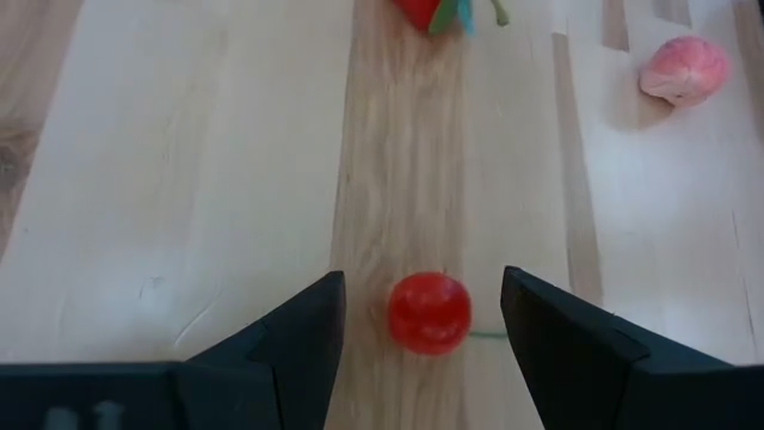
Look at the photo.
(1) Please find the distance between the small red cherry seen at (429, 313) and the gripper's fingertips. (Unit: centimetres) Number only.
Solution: 0.8
